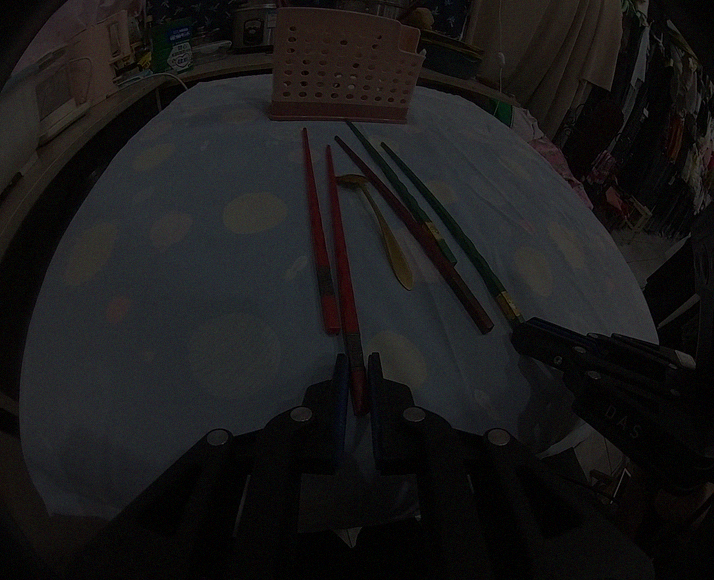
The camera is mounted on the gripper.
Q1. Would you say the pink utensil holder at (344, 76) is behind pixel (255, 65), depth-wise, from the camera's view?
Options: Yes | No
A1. No

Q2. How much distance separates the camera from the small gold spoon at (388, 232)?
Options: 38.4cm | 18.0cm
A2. 18.0cm

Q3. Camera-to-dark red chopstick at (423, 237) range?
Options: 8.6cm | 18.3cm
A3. 18.3cm

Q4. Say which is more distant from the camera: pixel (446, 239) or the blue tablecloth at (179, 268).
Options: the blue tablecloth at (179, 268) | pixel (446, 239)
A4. pixel (446, 239)

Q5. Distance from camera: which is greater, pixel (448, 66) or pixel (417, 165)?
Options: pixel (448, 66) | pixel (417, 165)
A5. pixel (448, 66)

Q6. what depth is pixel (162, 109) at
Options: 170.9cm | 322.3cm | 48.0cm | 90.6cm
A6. 48.0cm

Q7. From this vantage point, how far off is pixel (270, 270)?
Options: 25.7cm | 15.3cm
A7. 15.3cm

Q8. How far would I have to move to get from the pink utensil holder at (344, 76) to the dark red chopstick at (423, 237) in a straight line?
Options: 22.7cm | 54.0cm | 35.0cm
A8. 22.7cm

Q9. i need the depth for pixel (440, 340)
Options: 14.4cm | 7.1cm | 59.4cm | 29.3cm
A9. 14.4cm

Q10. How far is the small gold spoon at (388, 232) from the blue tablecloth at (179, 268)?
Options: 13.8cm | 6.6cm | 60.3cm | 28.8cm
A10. 13.8cm

